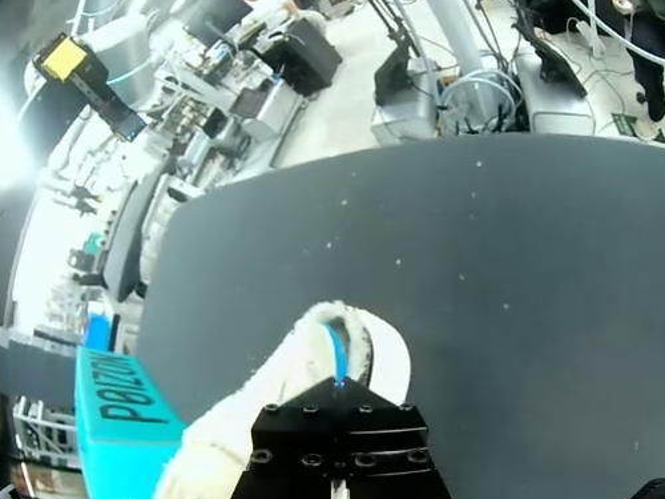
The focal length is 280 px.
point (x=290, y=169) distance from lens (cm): 35
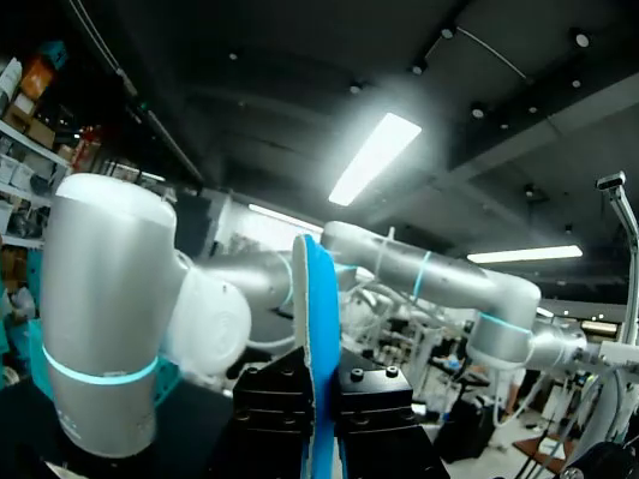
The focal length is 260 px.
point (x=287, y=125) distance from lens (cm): 298
